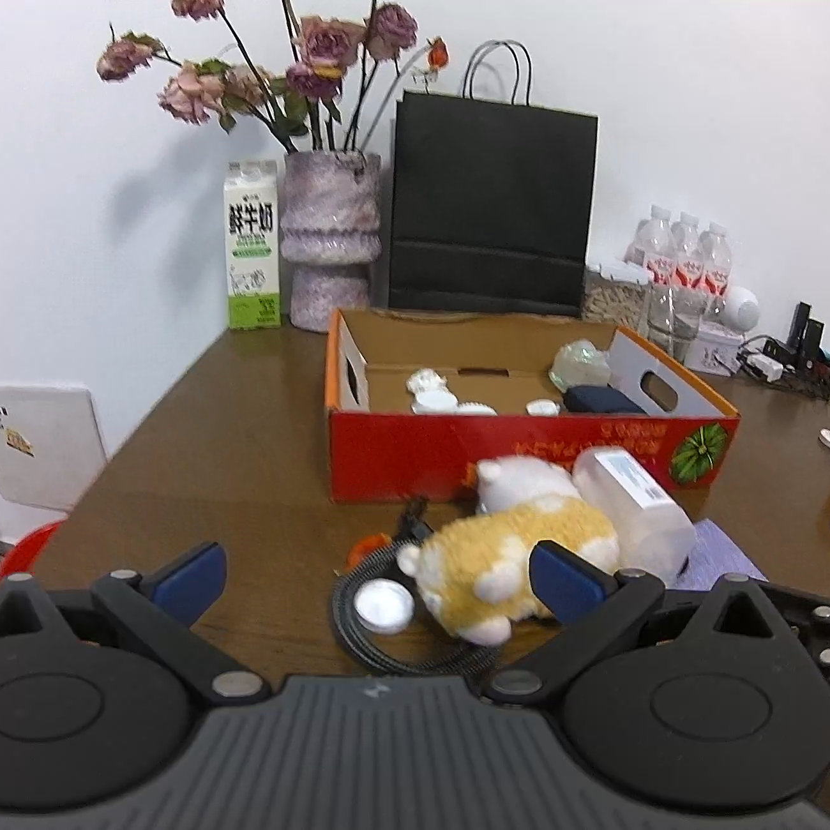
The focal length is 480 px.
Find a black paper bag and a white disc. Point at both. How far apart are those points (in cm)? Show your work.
Black paper bag: at (491, 205), depth ≈ 54.2 cm
White disc: at (383, 607), depth ≈ 23.2 cm
Difference in the image plane ≈ 39.7 cm
Depth difference = 54.2 − 23.2 = 31.0 cm
Distance = √(difference in the image plane² + depth difference²) = √(39.7² + 31.0²) = 50.4 cm
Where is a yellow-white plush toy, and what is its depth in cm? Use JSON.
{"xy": [511, 562], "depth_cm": 19.6}
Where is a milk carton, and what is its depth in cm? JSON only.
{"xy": [253, 246], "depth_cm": 59.2}
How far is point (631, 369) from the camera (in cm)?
47.0
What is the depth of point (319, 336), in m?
0.620
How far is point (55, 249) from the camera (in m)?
0.681
